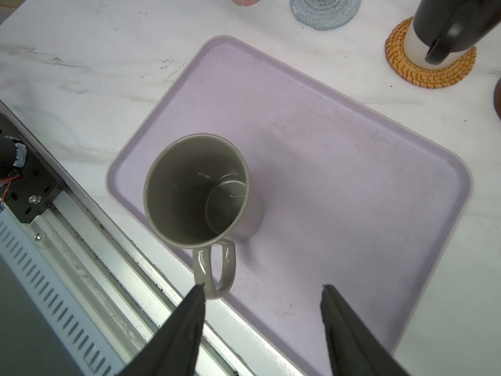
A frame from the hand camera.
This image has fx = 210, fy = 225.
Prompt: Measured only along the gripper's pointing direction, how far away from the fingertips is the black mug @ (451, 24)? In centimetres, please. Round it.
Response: 17cm

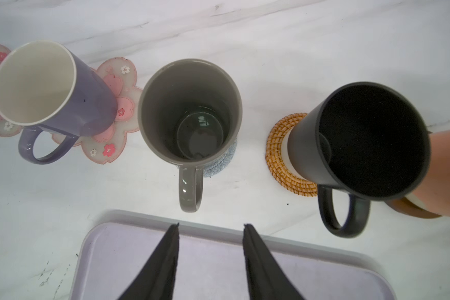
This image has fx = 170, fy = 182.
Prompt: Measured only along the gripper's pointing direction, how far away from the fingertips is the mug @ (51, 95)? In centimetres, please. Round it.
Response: 16cm

